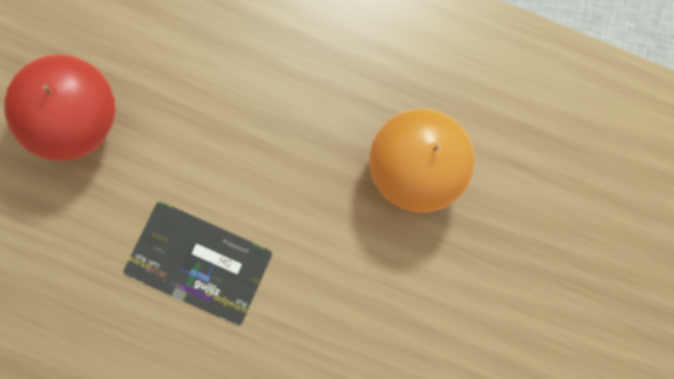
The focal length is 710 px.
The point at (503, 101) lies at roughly 52.9 centimetres from the camera.
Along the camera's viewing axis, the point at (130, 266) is 46.6 centimetres out.
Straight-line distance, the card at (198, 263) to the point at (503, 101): 24.9 centimetres.
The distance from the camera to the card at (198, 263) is 47.4 centimetres.
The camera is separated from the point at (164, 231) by 47.4 centimetres.
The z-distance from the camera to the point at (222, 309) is 47.1 centimetres.
